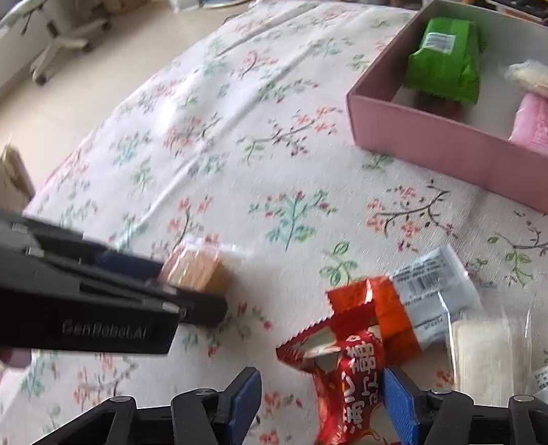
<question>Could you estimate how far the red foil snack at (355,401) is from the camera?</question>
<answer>From where the picture was taken, the red foil snack at (355,401) is about 11.7 centimeters away.</answer>
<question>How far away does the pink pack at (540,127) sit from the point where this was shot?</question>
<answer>The pink pack at (540,127) lies at roughly 19.5 centimeters from the camera.</answer>
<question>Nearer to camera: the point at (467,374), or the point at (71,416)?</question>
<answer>Between the point at (71,416) and the point at (467,374), the nearer to the camera turns out to be the point at (467,374).</answer>
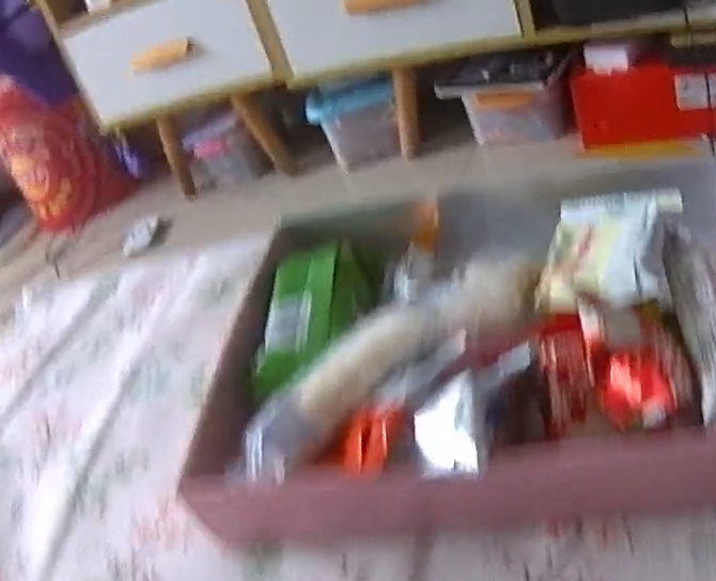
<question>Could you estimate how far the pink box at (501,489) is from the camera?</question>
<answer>From where the picture was taken, the pink box at (501,489) is about 28.0 centimeters away.</answer>
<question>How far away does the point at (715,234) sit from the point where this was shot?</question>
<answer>The point at (715,234) lies at roughly 40.2 centimeters from the camera.</answer>
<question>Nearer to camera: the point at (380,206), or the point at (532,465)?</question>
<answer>Between the point at (532,465) and the point at (380,206), the nearer to the camera turns out to be the point at (532,465).</answer>
